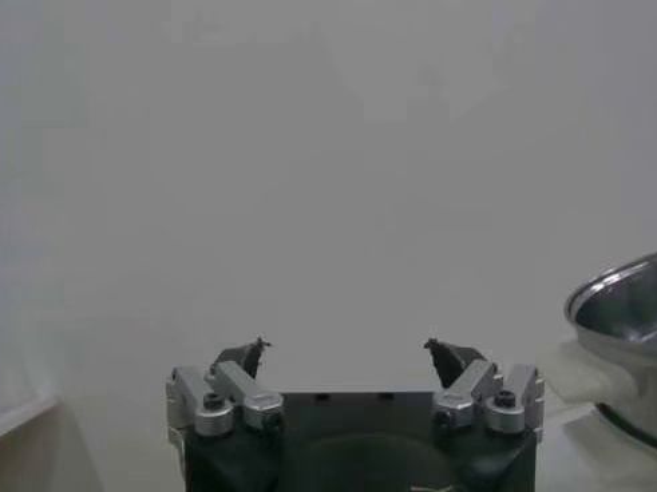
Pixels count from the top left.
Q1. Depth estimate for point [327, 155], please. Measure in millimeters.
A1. Depth: 609 millimeters.

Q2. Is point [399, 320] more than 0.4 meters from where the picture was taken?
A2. yes

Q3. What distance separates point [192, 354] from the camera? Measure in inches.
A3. Roughly 24.7 inches.

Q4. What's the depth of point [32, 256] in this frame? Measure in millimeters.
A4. Point [32, 256] sits about 613 millimeters away.

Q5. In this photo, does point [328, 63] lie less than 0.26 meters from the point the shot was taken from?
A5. no

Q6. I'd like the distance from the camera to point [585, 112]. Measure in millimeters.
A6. Close to 607 millimeters.

